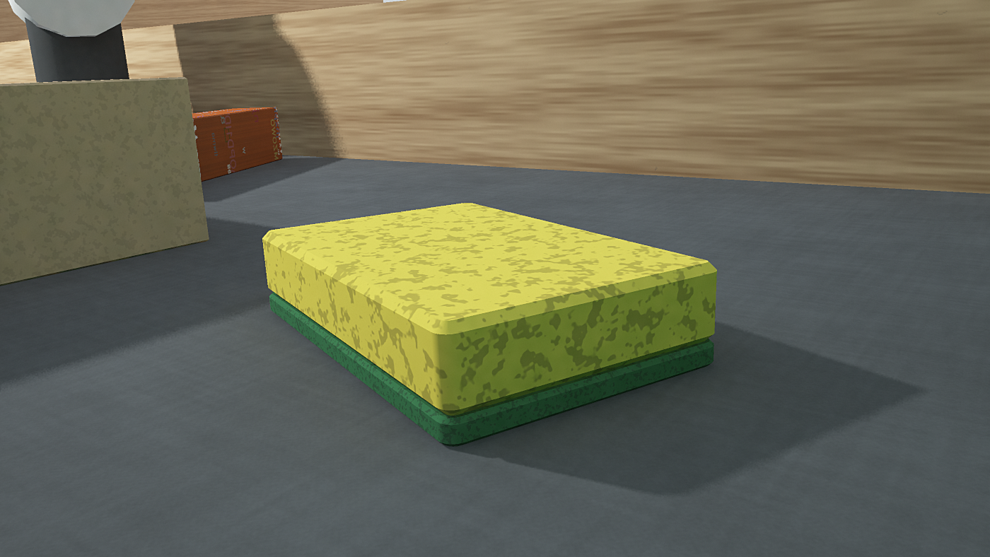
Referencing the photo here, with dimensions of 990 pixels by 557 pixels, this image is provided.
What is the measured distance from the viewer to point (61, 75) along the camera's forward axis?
2.255ft

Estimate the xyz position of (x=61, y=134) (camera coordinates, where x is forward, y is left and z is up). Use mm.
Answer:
(291, 161, 53)

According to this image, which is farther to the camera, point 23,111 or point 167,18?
point 167,18

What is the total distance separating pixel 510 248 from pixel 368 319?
46 mm

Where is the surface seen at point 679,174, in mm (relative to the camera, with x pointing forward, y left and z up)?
(510, -120, 68)

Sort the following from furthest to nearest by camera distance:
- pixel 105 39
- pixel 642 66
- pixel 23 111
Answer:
pixel 105 39, pixel 642 66, pixel 23 111

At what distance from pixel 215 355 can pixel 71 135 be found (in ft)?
0.47

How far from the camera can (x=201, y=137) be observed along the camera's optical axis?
536 millimetres

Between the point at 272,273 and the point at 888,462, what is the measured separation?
6.54 inches

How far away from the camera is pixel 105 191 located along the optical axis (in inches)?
12.07

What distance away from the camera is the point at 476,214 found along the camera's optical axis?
0.25 m

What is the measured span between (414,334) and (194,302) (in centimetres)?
12.9

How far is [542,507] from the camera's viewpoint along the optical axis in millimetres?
129

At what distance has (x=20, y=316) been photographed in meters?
0.24

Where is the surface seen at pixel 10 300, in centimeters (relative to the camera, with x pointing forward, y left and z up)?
(26.3, 16.2, -0.7)

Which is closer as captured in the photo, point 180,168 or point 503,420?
point 503,420

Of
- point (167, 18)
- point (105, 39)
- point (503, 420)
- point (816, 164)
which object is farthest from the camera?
point (167, 18)

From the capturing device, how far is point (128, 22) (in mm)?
3295

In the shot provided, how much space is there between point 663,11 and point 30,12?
0.52 meters

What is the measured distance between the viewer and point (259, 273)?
287 millimetres

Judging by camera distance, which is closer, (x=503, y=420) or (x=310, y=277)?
(x=503, y=420)

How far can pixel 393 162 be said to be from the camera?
1.992 ft

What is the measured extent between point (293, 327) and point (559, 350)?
94 millimetres
